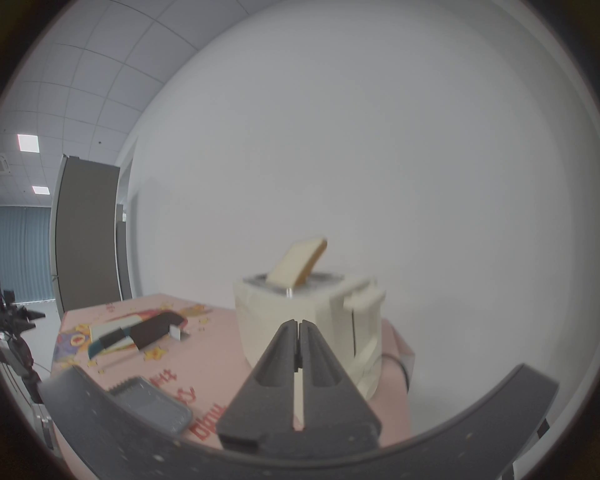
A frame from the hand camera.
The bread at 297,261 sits 9 inches from the camera.
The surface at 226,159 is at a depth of 22 inches.
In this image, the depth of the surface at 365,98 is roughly 14 inches.
